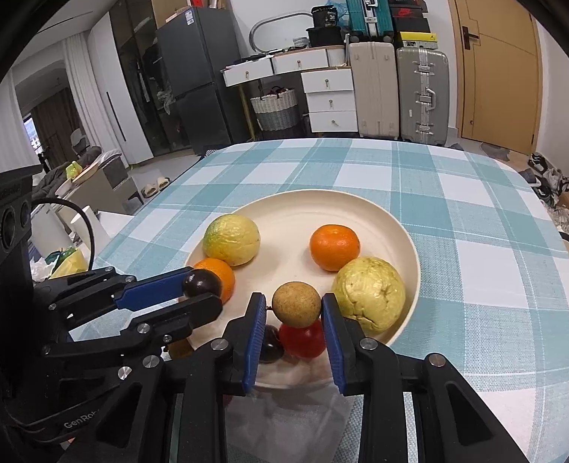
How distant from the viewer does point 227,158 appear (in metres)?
0.49

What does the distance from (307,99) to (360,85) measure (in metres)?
0.41

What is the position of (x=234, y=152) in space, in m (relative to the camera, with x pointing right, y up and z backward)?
(-0.120, 0.188, -0.517)

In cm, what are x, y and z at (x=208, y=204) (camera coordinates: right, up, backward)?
(-12.1, 4.4, -34.8)

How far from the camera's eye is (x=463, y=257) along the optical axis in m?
0.17

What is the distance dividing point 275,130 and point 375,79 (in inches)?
35.22

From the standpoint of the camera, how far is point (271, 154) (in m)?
0.45

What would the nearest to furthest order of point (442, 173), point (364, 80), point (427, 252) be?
point (427, 252) → point (442, 173) → point (364, 80)

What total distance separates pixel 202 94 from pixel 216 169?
5.505 ft

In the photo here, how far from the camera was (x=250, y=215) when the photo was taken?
0.843 feet

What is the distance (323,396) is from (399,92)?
1712mm

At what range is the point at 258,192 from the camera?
0.34m

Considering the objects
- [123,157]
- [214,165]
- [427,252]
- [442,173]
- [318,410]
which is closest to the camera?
[318,410]

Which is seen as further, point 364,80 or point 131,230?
point 364,80

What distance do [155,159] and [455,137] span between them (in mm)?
3450

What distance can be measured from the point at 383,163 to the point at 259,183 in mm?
206

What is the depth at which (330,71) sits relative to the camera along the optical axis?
1.30 meters

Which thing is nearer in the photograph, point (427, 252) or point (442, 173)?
point (427, 252)

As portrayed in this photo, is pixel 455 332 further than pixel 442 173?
No

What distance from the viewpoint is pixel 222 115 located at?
173.2cm

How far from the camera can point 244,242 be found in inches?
7.97

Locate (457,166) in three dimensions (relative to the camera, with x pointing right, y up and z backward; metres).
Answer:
(0.293, 0.116, -0.300)

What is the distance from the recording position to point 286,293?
110mm
